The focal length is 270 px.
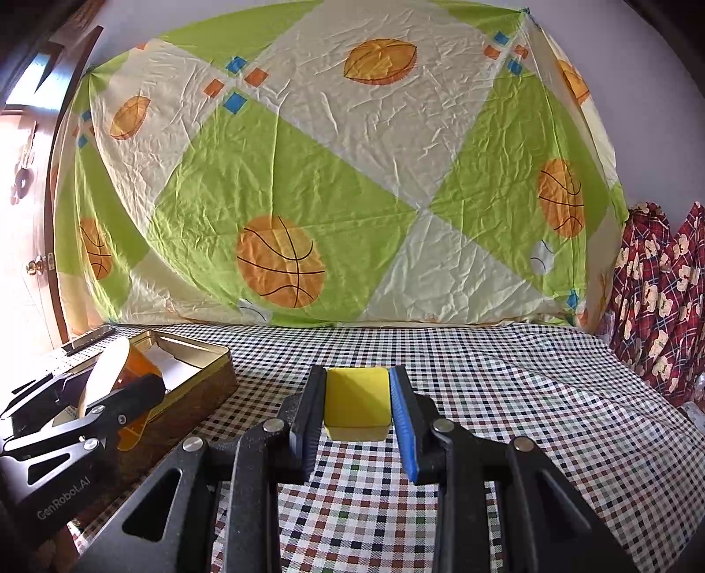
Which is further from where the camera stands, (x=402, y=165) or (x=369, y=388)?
(x=402, y=165)

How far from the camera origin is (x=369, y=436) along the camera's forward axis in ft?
0.361

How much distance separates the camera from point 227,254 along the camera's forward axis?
42.8 centimetres

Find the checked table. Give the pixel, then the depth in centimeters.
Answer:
(484, 388), 29.0 centimeters

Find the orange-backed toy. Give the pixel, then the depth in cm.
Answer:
(128, 375), 9.9 cm

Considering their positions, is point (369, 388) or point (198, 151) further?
point (198, 151)

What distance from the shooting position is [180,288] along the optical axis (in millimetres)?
469

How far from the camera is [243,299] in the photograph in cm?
46.1

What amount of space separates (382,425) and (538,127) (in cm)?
57.8

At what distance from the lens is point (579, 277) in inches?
16.04

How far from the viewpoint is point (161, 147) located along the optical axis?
36.3 cm

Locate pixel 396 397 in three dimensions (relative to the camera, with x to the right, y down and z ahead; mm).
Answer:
(16, 36, 98)

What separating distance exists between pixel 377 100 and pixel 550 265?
0.433 metres

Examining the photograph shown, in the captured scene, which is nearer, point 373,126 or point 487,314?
point 373,126

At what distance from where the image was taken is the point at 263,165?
0.387 meters

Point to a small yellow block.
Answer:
[357, 403]

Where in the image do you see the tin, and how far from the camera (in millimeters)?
(202,379), 241 millimeters

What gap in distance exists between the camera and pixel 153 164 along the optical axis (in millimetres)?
372

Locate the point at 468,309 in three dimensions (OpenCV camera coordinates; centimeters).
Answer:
(19.8, 1.1, 45.0)

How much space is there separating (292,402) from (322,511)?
125 millimetres

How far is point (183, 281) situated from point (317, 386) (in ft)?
1.622
